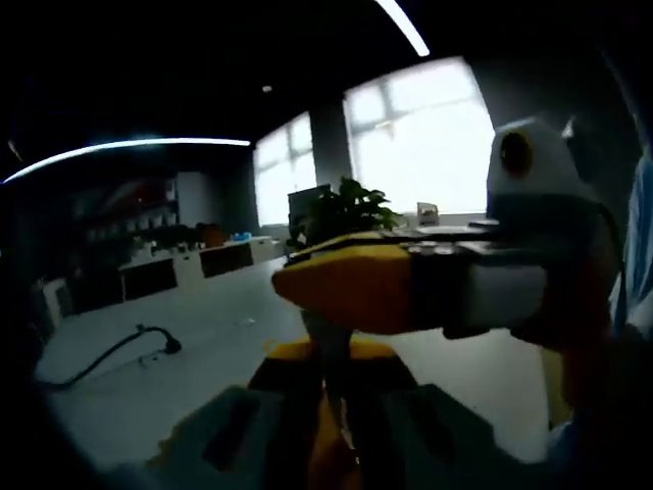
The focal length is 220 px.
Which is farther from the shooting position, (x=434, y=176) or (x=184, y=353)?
(x=434, y=176)

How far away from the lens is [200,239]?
2706 mm

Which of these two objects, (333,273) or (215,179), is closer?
(333,273)

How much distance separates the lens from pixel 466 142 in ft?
5.568

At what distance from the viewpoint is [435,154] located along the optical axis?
195.3 cm

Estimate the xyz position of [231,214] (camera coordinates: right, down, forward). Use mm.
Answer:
(-2499, -689, 4795)

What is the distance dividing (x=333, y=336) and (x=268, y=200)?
401.4 cm

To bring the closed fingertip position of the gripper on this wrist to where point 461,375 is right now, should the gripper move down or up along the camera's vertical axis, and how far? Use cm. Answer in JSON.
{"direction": "down", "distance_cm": 12.9}

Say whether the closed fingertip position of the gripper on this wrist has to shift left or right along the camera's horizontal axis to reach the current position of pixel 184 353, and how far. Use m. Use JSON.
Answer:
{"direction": "left", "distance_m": 0.290}

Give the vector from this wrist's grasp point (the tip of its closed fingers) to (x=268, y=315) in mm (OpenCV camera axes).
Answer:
(-155, 128, 362)

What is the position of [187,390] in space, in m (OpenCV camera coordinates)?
(-0.220, 0.222, 0.207)

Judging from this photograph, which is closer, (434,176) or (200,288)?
(200,288)

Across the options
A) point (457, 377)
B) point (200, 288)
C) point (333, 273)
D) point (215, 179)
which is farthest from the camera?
point (215, 179)

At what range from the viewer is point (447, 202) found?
1980 mm

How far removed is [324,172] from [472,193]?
1923 millimetres

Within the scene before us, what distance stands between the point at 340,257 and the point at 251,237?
3.491 metres

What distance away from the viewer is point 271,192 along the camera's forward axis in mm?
3733

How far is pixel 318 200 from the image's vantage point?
0.799 meters

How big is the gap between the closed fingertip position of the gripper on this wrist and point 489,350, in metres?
0.297

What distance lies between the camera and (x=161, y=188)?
338.8 centimetres

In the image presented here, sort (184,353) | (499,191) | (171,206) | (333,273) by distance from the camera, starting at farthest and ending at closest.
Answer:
1. (171,206)
2. (184,353)
3. (499,191)
4. (333,273)

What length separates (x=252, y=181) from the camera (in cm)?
408.3

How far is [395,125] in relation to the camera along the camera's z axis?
2150mm

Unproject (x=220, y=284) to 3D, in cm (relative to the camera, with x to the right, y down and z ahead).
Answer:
(-46.9, 17.2, 79.6)

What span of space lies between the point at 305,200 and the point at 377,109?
150.9 centimetres

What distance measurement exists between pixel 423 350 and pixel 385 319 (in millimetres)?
306

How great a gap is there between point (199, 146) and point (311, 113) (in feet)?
8.523
